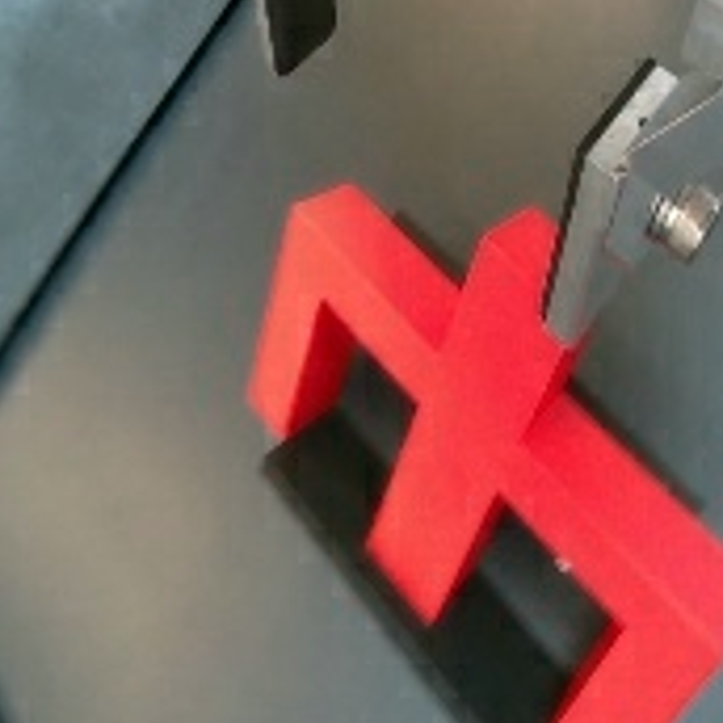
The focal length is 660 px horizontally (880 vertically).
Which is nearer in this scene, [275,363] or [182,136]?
[275,363]

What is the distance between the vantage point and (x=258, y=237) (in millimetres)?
301

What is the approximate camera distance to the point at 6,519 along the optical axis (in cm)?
31.5

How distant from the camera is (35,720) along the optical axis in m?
0.294

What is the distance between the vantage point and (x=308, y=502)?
236mm

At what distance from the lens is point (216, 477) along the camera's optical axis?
0.288 metres

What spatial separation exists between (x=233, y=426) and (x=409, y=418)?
80 millimetres

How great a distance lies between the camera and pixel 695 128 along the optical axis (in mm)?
95

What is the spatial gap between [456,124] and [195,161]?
0.417ft

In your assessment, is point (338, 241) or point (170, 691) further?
point (170, 691)

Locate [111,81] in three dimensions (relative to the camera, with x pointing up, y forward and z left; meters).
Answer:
(0.100, 0.310, 0.119)

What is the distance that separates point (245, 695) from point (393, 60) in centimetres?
21.4

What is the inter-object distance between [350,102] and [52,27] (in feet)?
0.460

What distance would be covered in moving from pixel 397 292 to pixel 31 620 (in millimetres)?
211

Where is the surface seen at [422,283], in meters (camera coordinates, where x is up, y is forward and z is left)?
(0.019, 0.212, -0.020)

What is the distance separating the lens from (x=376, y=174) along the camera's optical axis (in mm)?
289

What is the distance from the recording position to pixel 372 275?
205mm

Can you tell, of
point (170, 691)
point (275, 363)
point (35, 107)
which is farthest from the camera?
point (35, 107)

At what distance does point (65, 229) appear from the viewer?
317 mm

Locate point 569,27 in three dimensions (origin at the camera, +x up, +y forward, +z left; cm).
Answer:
(10.9, 27.4, -9.1)

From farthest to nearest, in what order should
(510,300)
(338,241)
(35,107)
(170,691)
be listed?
(35,107) > (170,691) > (338,241) > (510,300)

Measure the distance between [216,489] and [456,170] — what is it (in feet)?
0.478

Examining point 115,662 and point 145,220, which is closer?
point 115,662
